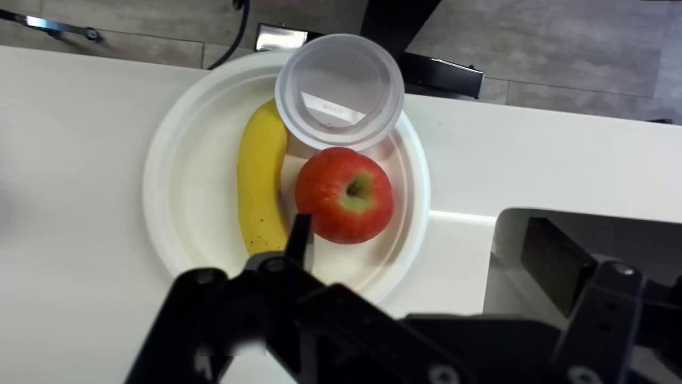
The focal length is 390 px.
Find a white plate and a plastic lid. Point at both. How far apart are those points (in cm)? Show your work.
White plate: at (190, 167), depth ~ 32.0 cm
Plastic lid: at (339, 87), depth ~ 29.9 cm
Gap in the image plane ~ 13.6 cm
Depth gap = 32.0 - 29.9 = 2.1 cm
Straight-line distance = sqrt(gap in the image plane**2 + depth gap**2) = sqrt(13.6**2 + 2.1**2) = 13.8 cm
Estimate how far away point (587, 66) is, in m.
1.130
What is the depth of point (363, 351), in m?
0.077
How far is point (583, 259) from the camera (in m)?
0.125
